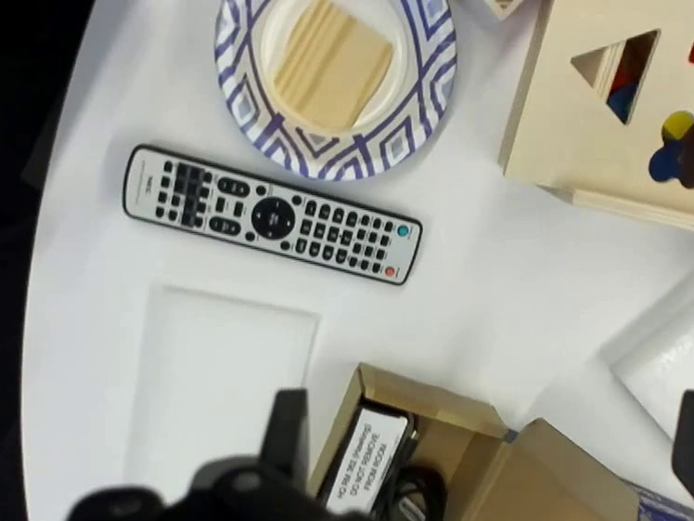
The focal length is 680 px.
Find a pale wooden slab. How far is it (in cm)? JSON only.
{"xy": [331, 71], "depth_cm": 44.9}
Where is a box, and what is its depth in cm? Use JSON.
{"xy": [560, 129], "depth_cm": 35.8}
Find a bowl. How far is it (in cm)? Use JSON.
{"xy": [380, 149], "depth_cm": 45.1}
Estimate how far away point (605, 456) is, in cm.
59.2
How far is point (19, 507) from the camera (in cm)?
141.7
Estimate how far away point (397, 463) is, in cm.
52.8
